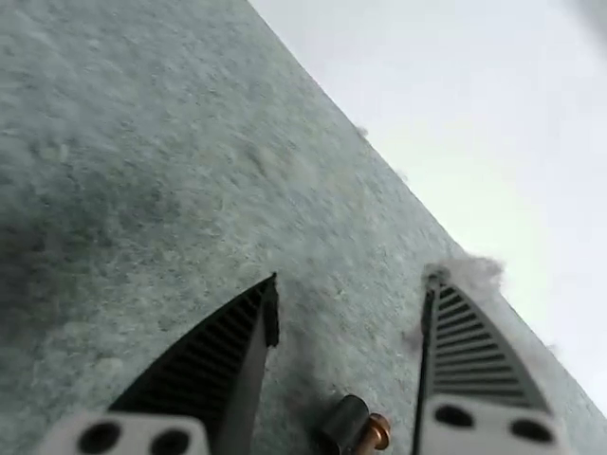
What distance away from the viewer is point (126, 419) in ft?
0.242

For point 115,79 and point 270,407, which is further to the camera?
point 115,79

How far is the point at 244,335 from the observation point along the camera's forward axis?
10.7cm

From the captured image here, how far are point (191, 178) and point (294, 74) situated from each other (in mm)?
205

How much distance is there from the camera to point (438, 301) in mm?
116

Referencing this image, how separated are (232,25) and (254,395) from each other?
1.129 feet

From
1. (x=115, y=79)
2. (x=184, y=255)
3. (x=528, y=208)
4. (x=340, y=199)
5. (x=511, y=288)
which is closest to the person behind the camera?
(x=184, y=255)

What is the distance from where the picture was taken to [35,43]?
21.8 centimetres

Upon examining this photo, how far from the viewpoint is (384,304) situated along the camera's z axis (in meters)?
0.316

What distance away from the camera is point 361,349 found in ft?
0.896

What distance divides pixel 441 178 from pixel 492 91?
0.094 m

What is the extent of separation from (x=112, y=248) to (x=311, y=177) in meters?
0.178

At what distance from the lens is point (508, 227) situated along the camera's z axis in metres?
0.442

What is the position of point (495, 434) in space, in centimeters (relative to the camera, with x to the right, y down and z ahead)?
(3.3, 3.5, 7.3)

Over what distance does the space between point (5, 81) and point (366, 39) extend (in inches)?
11.99

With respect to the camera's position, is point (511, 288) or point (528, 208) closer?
point (528, 208)

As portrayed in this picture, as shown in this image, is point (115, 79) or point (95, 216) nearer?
point (95, 216)

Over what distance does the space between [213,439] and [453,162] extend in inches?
15.91

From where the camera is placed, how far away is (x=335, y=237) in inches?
12.45

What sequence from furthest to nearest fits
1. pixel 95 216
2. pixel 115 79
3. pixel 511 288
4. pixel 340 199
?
pixel 511 288
pixel 340 199
pixel 115 79
pixel 95 216

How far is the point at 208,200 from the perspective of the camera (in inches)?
9.68

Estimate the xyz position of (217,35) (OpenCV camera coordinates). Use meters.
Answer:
(-0.068, -0.155, 0.345)

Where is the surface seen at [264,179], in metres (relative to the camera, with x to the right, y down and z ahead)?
(-0.026, -0.034, 0.292)
